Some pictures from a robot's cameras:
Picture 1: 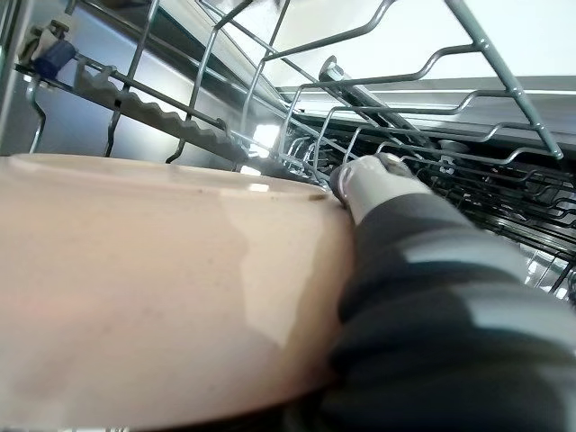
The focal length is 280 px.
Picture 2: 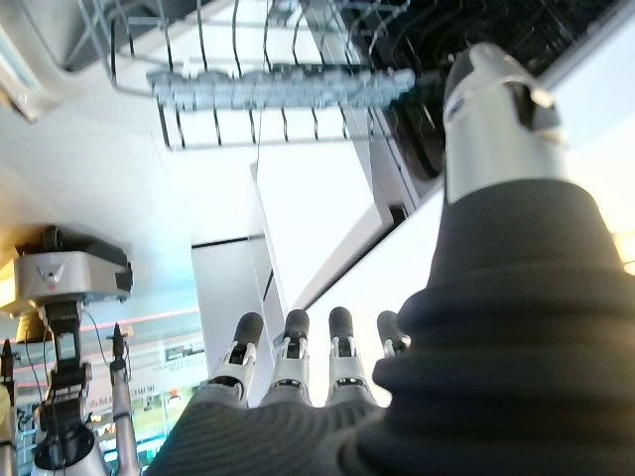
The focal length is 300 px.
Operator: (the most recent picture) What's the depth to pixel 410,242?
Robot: Around 346 millimetres
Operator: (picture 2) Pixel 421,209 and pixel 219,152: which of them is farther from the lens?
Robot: Pixel 219,152
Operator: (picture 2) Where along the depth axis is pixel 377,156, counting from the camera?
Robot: Around 388 millimetres
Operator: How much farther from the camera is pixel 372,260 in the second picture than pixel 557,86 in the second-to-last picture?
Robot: 244 millimetres
